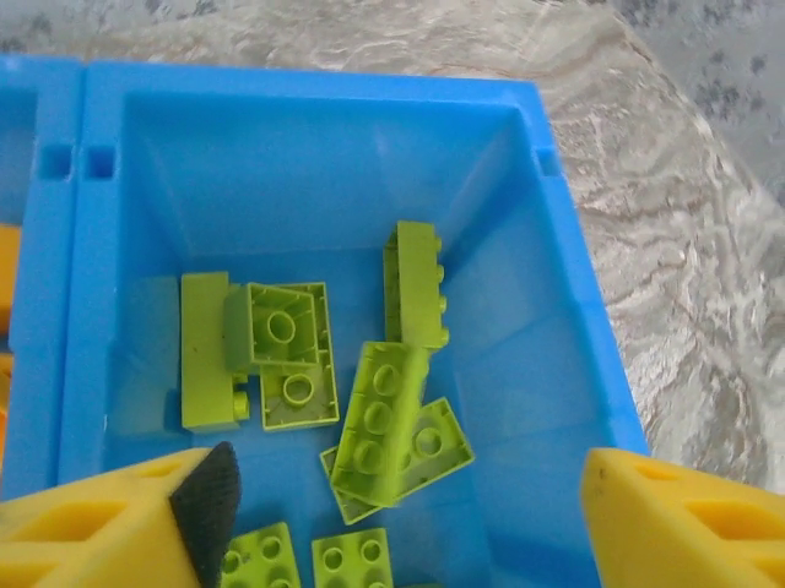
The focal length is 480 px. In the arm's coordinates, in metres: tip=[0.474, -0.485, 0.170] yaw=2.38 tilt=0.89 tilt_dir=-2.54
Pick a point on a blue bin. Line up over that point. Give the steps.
Blue bin: pixel (39, 88)
Spot straight below the gripper: (334, 493)
Error right in the picture ≈ -0.099 m
Error up in the picture ≈ 0.103 m
Picture right, in the arm's axes = (cos(yaw), sin(yaw)) = (cos(2.38), sin(2.38)) = (-0.724, 0.690)
Picture up, in the arm's axes = (-sin(yaw), cos(yaw)) = (-0.690, -0.724)
Move = error right * picture right + error up * picture up = -0.099 * (-0.724, 0.690) + 0.103 * (-0.690, -0.724) = (0.001, -0.143) m
Target = tip + move = (0.474, -0.485) + (0.001, -0.143) = (0.475, -0.628) m
Length of the move = sqrt(0.001^2 + (-0.143)^2) = 0.143 m
Already lined up (within 0.02 m)? 0.143 >= 0.02, so no
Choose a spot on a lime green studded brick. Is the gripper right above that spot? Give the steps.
Lime green studded brick: pixel (350, 560)
Spot straight below the gripper: (334, 493)
Error right in the picture ≈ 0.009 m
Error up in the picture ≈ -0.026 m
Picture right, in the arm's axes = (cos(yaw), sin(yaw)) = (cos(2.38), sin(2.38)) = (-0.724, 0.690)
Picture up, in the arm's axes = (-sin(yaw), cos(yaw)) = (-0.690, -0.724)
Move = error right * picture right + error up * picture up = 0.009 * (-0.724, 0.690) + (-0.026) * (-0.690, -0.724) = (0.011, 0.025) m
Target = tip + move = (0.474, -0.485) + (0.011, 0.025) = (0.485, -0.460) m
Length of the move = sqrt(0.011^2 + 0.025^2) = 0.027 m
Lined up (within 0.02 m)? 0.027 >= 0.02, so no
